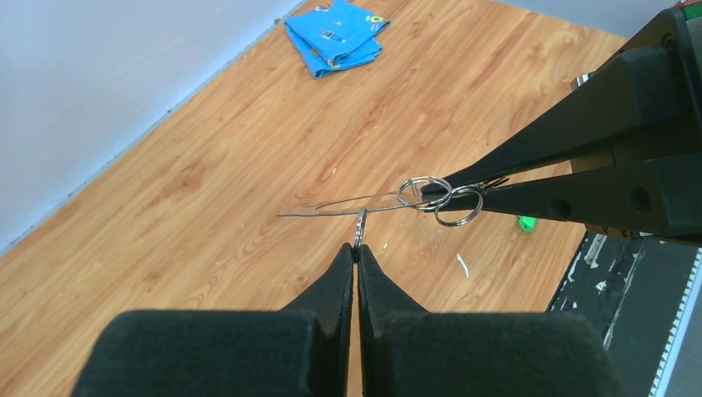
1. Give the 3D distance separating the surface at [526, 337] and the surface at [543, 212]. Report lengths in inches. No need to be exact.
5 in.
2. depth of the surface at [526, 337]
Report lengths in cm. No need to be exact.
3 cm.
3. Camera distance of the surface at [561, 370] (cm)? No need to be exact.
3 cm.
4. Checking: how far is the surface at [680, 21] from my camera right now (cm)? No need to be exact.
9 cm.
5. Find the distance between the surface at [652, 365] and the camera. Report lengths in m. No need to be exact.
0.39 m.
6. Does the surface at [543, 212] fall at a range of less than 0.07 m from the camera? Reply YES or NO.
NO.
